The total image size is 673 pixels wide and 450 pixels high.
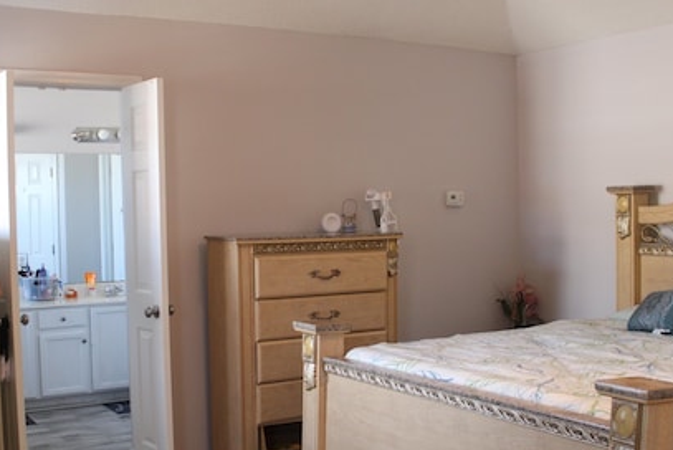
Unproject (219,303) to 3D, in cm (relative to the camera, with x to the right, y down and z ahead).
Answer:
(-59, 40, 452)

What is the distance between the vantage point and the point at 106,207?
6.73 m

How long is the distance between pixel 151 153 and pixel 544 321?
2.77m

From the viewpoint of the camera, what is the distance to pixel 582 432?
255cm

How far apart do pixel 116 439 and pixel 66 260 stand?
1752 millimetres

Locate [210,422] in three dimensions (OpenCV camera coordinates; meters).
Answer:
(-0.66, 1.04, 4.69)

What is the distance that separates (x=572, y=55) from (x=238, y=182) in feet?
7.13

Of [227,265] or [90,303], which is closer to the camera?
[227,265]

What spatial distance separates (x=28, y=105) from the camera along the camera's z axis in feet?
20.7

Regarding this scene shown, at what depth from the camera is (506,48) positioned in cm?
572

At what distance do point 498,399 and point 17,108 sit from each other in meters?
4.58

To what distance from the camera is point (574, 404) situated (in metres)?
2.69

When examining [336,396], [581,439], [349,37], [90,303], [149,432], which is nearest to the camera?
[581,439]

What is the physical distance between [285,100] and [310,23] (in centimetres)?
43

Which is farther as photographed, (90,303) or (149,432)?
(90,303)

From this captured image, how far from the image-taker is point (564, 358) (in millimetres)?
3556

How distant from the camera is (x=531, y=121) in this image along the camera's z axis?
5766 millimetres

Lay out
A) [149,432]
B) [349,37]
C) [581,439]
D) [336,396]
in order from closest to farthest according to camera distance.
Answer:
[581,439] → [336,396] → [149,432] → [349,37]

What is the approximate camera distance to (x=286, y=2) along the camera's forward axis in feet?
15.5

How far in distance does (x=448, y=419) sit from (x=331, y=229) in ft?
6.44

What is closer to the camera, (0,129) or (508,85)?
(0,129)

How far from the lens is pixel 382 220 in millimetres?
5026

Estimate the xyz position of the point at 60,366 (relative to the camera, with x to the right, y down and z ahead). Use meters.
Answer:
(-1.95, 1.00, 6.23)
